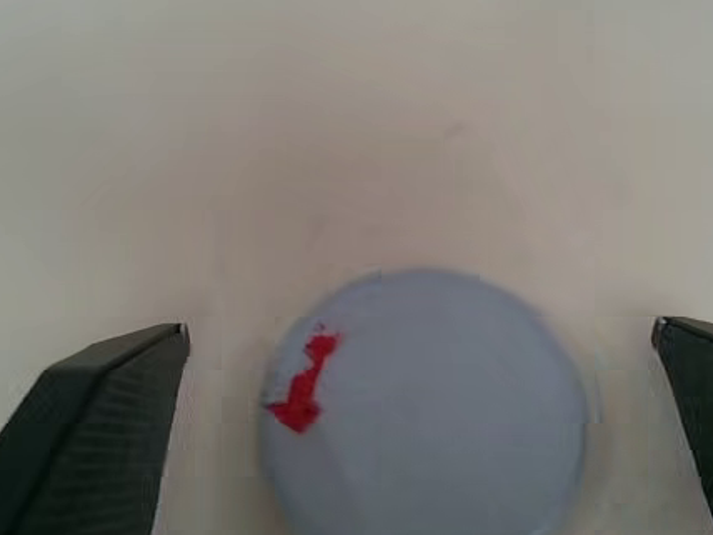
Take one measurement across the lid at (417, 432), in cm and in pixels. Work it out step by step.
Real span ≈ 4.7 cm
Edge pixels: (259, 432), (585, 432)
Span in pixels = 585 − 259 = 326 px
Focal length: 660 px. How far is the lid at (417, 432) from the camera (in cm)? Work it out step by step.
Depth = focal length × real span / span in pixels = 660 × 4.7 / 326 = 9.5 cm
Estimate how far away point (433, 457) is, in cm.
9.2
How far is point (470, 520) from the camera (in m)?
0.090
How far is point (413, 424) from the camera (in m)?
0.093
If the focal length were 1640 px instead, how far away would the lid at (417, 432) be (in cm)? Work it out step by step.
Depth = focal length × real span / span in pixels = 1640 × 4.7 / 326 = 23.6 cm
